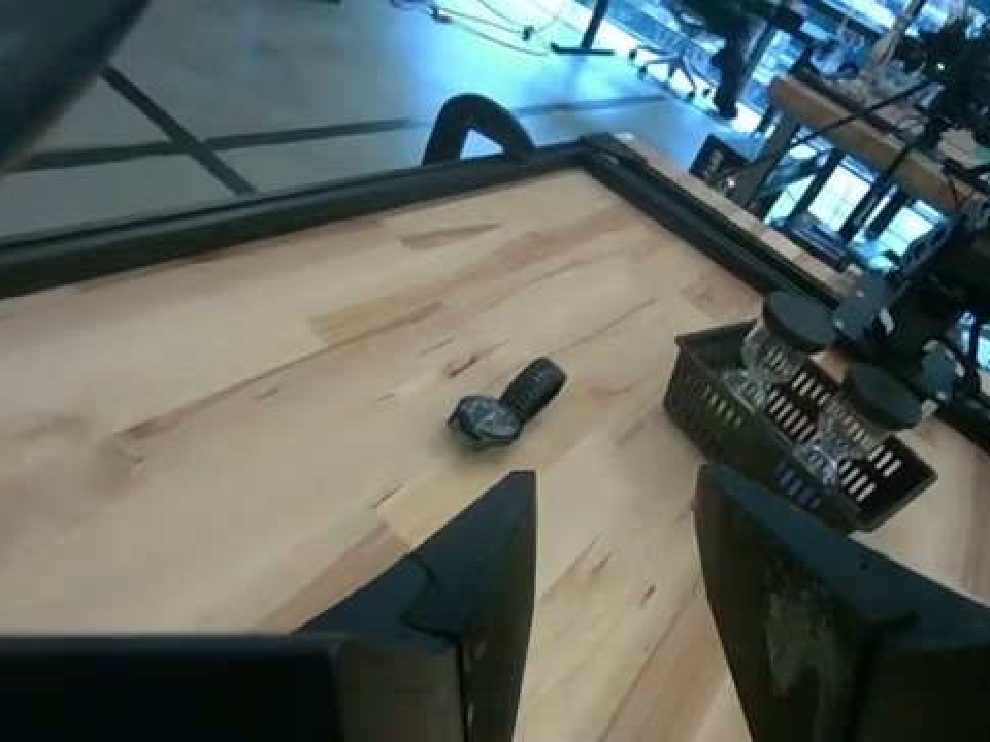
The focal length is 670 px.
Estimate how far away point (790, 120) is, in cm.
178.1
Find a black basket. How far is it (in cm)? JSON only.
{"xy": [749, 440], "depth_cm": 39.4}
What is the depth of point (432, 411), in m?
0.36
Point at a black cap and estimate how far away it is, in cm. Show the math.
Location: (795, 318)
Edges: (763, 305), (831, 339)
Span in pixels = √((831 - 763)² + (339 - 305)²) = 76 px
Real span ≈ 4.5 cm
Distance from the camera = focal length · real span / span in pixels = 670 · 4.5 / 76 = 39.7 cm
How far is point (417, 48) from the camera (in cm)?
345.0
